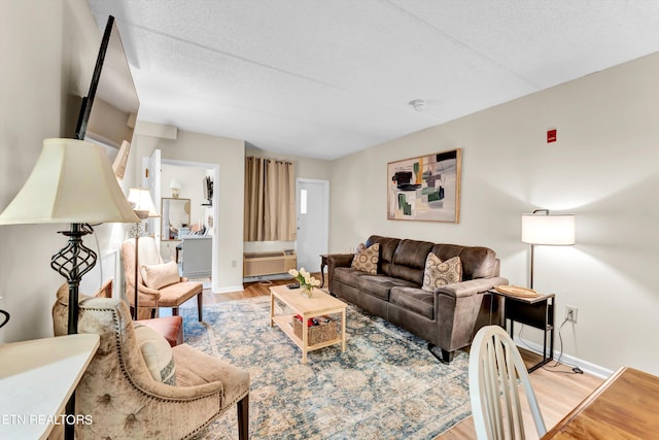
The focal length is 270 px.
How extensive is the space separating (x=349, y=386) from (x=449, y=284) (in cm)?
125

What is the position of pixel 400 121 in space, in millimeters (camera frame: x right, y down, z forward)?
(893, -1251, 3432)

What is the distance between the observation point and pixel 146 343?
40.7 inches

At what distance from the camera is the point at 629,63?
2.06m

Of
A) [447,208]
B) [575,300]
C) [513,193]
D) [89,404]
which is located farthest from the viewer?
[447,208]

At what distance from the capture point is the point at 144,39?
1.90m

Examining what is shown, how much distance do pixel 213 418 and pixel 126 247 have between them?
82.9 inches

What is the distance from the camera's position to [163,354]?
1.08 m

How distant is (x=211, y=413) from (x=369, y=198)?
3932mm

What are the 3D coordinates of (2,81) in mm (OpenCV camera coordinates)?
(-1036, -437, 859)

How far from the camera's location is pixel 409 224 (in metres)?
3.93

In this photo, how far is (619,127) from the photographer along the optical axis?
2111mm

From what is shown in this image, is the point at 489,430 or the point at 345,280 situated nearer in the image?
the point at 489,430

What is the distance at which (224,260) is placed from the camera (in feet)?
14.1

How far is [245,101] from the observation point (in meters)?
2.92

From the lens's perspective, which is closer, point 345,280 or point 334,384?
point 334,384

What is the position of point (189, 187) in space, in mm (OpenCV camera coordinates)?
(-3448, -814, 6699)

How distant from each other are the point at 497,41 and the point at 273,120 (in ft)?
8.08

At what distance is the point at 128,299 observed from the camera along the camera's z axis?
263 cm

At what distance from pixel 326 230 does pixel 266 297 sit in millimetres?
2236

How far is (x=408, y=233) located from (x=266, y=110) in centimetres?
251

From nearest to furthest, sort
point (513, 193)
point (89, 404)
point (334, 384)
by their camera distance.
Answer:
point (89, 404), point (334, 384), point (513, 193)

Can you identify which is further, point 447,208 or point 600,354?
point 447,208
